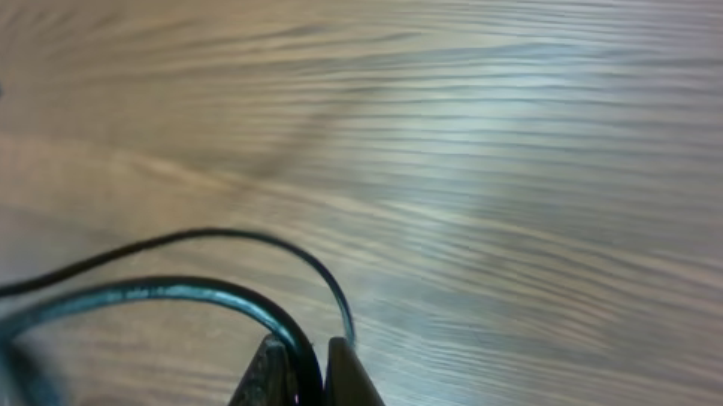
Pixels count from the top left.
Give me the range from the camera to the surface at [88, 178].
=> 41.7 cm
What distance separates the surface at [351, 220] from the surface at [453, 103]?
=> 11.0 cm
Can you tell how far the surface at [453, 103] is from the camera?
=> 33.5 cm
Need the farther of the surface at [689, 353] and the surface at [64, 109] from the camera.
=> the surface at [64, 109]
